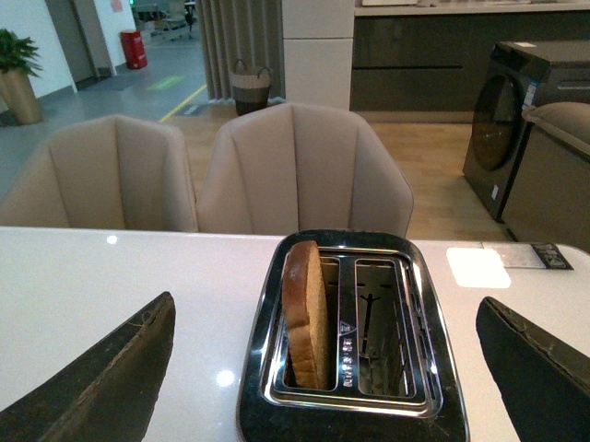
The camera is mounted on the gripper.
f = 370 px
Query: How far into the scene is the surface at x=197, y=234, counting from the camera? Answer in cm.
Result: 75.8 cm
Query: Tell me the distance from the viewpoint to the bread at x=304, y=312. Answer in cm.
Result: 27.0 cm
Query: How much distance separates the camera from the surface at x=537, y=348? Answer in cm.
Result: 7.8 cm
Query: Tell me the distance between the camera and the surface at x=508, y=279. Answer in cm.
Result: 61.7 cm
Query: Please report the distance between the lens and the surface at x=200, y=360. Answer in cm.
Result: 49.6 cm
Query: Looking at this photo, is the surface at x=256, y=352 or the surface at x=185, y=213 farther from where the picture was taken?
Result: The surface at x=185, y=213
